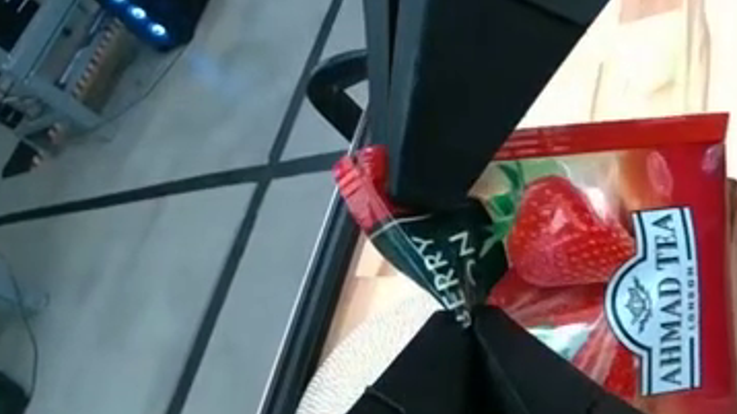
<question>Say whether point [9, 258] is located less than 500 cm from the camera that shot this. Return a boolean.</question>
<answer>true</answer>
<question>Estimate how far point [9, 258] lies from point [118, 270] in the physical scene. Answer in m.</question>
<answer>around 1.280 m</answer>
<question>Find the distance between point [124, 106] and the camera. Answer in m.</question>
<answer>around 3.909 m</answer>
